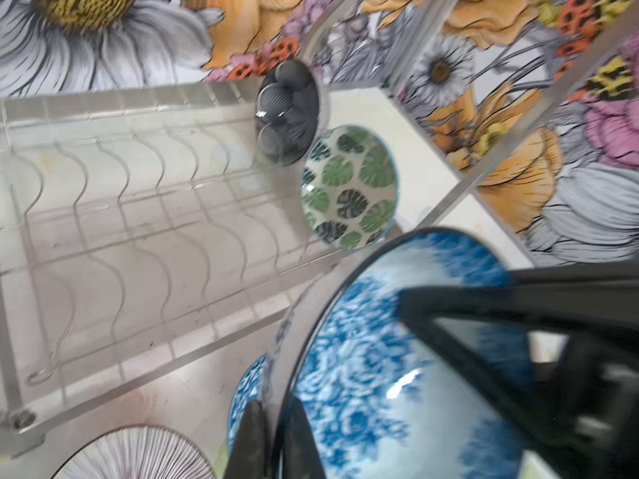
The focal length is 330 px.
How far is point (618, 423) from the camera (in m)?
0.10
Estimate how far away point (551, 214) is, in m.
0.55
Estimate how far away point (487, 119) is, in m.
0.59
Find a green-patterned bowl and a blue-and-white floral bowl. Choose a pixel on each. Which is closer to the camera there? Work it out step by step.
Green-patterned bowl: pixel (349, 174), depth ≈ 39.1 cm
Blue-and-white floral bowl: pixel (418, 449), depth ≈ 14.5 cm
Depths: 14.5 < 39.1
Closer: blue-and-white floral bowl
